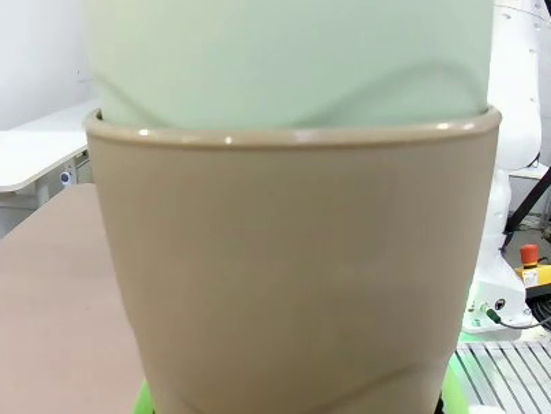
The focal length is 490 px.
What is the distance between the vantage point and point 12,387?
39.1cm

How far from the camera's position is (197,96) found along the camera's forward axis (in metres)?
0.066

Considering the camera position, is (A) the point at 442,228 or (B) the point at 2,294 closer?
(A) the point at 442,228

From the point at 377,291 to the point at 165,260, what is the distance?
3.2cm

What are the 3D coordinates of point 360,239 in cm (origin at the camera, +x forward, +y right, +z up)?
(6.8, 1.2, -0.4)

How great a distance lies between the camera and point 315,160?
63 millimetres

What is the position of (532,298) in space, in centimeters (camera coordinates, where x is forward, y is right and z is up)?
(89.1, 51.8, -17.8)

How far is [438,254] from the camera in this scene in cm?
7.5

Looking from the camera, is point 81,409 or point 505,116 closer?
point 81,409

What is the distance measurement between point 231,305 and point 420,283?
0.098ft

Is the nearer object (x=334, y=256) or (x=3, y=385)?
(x=334, y=256)

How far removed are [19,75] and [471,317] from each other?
2.359 m

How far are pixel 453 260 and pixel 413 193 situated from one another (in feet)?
0.058

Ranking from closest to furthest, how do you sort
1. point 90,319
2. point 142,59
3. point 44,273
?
point 142,59 → point 90,319 → point 44,273

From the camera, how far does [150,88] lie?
6.7cm

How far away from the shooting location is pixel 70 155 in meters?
1.254

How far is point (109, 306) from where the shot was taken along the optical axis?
0.550m

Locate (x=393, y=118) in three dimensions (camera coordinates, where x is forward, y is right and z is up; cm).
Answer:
(6.6, 1.6, 1.2)

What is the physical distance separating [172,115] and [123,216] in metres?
0.019

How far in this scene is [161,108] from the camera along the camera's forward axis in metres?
0.068

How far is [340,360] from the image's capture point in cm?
7.6

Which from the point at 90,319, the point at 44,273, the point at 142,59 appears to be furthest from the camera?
the point at 44,273
